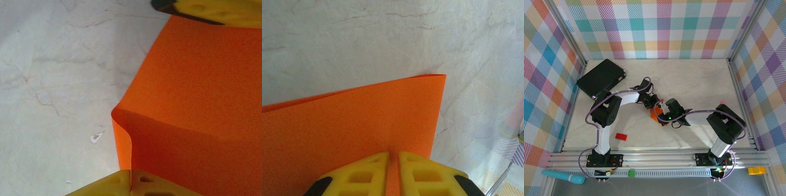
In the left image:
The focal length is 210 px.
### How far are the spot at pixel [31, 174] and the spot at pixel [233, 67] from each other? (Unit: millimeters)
Around 148 mm.

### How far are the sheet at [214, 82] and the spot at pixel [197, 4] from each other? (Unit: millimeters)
Around 32 mm.

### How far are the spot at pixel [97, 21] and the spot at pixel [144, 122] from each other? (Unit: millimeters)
Around 88 mm.

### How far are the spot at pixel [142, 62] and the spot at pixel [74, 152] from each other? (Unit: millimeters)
Around 73 mm.

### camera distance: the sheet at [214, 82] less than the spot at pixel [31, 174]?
yes

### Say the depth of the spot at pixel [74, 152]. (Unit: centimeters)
13.4 cm or so.

